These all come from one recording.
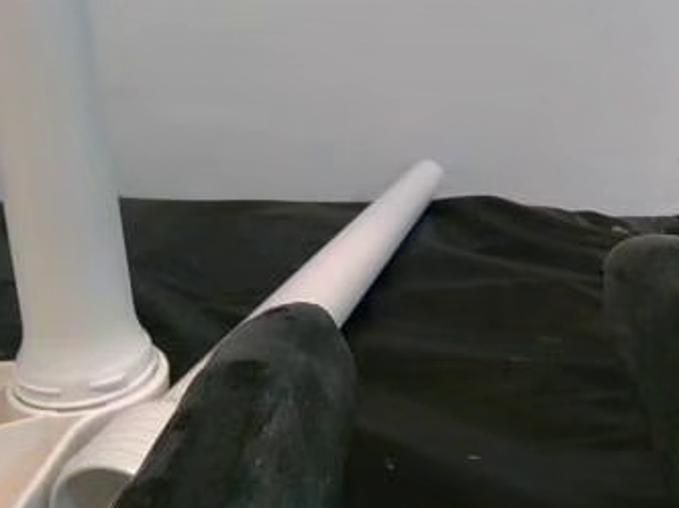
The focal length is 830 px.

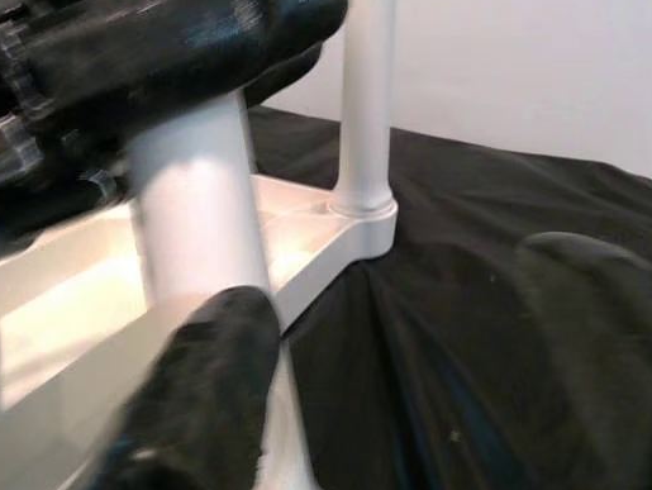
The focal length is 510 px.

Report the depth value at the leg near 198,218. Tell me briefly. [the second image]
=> Close to 11.1 cm.
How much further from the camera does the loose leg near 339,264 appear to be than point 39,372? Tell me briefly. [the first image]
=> Just about 8.5 cm.
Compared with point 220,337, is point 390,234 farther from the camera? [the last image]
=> Yes
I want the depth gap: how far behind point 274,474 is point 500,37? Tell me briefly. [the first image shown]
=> It's 50.0 cm deeper.
